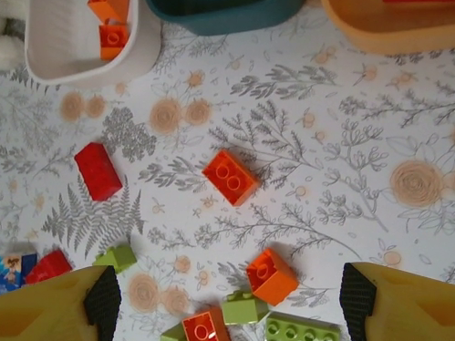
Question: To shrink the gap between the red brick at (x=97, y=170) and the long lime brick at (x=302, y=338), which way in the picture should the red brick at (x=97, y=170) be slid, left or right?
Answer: right

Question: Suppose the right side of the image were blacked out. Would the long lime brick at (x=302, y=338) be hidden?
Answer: yes

